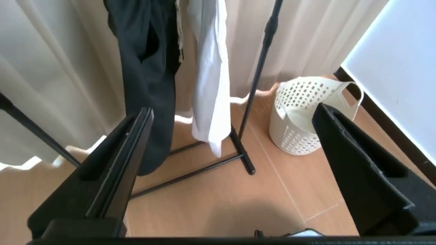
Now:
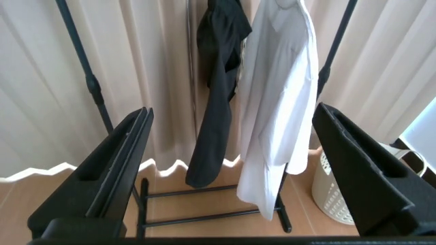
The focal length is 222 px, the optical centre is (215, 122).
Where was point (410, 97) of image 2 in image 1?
[351, 27]
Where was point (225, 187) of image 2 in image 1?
[187, 147]
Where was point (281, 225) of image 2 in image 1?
[246, 170]
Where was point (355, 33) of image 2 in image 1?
out of view
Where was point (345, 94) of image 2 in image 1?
[293, 34]
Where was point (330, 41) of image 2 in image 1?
out of view
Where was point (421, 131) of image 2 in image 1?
[359, 58]
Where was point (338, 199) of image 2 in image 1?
[293, 138]
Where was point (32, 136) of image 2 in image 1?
out of view
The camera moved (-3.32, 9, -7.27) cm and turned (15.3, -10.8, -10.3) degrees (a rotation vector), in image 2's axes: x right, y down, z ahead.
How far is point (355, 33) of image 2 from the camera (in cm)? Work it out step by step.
Same point in image 1: out of view, so can't triangulate
Depth ~ 92.1 cm
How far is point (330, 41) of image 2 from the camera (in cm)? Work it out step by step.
Same point in image 1: out of view, so can't triangulate
Depth ~ 93.3 cm
